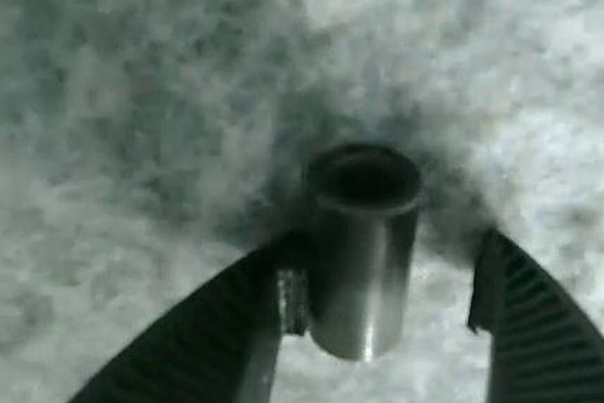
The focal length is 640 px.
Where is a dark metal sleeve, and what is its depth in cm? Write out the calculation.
Location: (362, 246)
Edges: (310, 253), (412, 251)
Span in pixels = sqrt((412 - 310)^2 + (253 - 251)^2) = 102 px
Physical span ≈ 1.7 cm
Depth = focal length * physical span / span in pixels = 640 * 1.7 / 102 = 10.7 cm
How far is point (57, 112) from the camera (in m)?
0.093
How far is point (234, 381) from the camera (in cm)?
8.8
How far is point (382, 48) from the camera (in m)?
0.094
